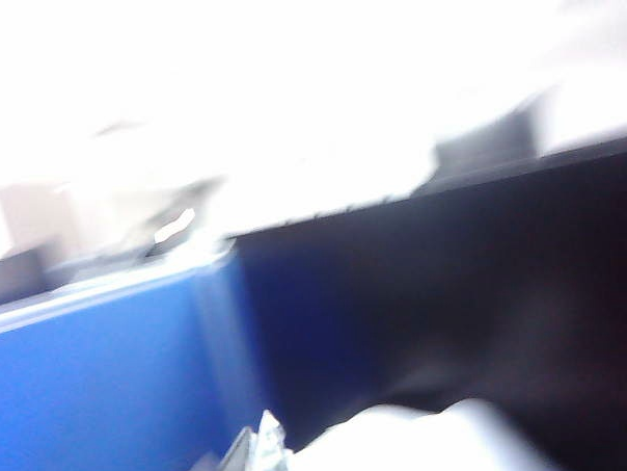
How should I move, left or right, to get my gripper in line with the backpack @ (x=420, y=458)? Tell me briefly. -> Right.
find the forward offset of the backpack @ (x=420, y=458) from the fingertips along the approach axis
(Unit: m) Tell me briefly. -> 0.190 m more.
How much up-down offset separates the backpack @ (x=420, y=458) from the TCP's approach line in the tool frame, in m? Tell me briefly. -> Move 0.280 m down.
